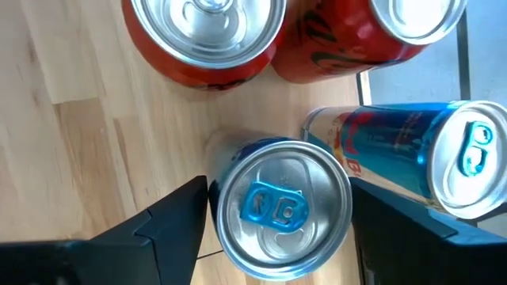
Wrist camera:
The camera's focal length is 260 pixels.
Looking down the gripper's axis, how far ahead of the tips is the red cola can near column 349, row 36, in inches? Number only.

1.3

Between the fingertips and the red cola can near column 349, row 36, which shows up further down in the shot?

the fingertips

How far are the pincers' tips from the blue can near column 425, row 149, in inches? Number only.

2.5

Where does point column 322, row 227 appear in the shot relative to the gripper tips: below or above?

below

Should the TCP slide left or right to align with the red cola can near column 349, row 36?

right

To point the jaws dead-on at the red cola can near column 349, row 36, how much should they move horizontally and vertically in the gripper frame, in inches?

1.3 right / 2.4 up

